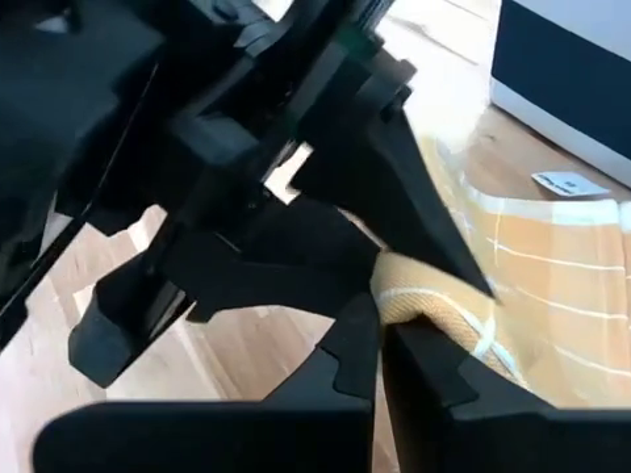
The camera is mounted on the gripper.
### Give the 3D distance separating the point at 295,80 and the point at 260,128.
1.6 centimetres.

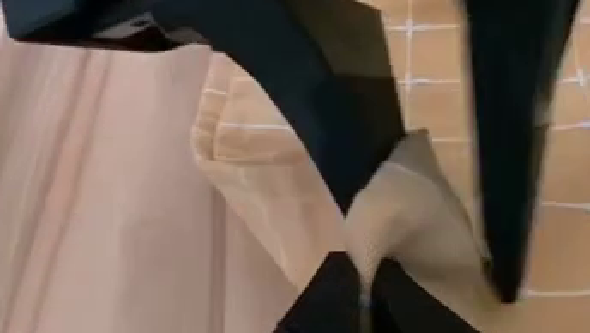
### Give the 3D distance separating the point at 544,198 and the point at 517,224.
10.1 centimetres.

